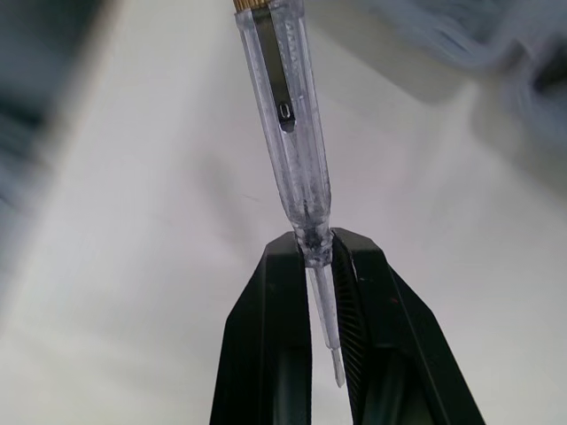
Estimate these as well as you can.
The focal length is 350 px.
[request] So how far is the spot at column 295, row 106 from the spot at column 482, row 173? [cm]
[reply] 12.5 centimeters
[request] depth check: the spot at column 508, row 71 beyond the spot at column 283, row 185?
[reply] yes
[request] What's the distance to the spot at column 482, row 173 from the camera position? [cm]
[reply] 15.8 centimeters
[request] Of the spot at column 88, row 40 and the spot at column 244, row 308, which one is farther from the camera?
[reply] the spot at column 88, row 40
[request] Estimate how far from the lens the spot at column 353, row 235 is. [cm]
[reply] 8.3 centimeters
